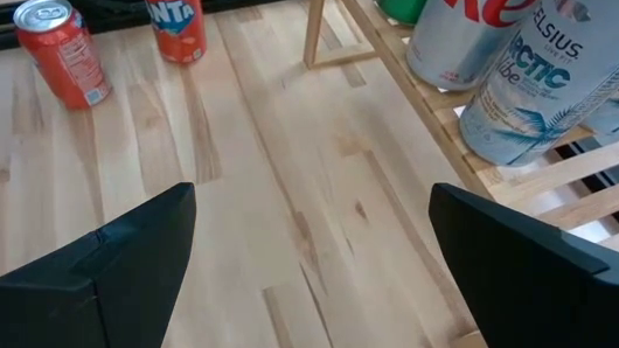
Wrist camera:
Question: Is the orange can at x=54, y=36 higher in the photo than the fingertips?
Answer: Yep.

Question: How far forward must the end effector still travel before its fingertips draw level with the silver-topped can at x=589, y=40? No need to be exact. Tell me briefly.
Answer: Close to 79 millimeters.

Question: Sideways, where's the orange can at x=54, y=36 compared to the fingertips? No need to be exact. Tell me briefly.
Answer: Close to 240 millimeters to the left.

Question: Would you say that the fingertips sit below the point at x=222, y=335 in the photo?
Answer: Nope.

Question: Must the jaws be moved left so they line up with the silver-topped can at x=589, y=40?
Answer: nope

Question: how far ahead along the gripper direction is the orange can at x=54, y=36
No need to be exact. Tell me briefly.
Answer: 286 millimeters more.

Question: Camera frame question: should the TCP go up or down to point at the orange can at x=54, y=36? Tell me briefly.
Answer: Go up to aim at the orange can at x=54, y=36.

